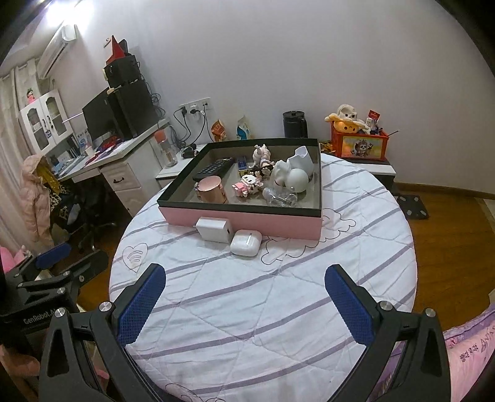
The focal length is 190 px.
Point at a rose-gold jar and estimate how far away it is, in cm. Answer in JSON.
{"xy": [212, 189], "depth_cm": 32.1}
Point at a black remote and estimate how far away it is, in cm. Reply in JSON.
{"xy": [213, 168], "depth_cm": 39.8}
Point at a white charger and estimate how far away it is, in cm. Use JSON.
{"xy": [215, 233], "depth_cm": 29.0}
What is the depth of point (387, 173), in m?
0.804
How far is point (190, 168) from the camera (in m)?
0.415
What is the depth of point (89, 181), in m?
1.440
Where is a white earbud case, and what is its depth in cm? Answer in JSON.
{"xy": [246, 243], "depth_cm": 27.2}
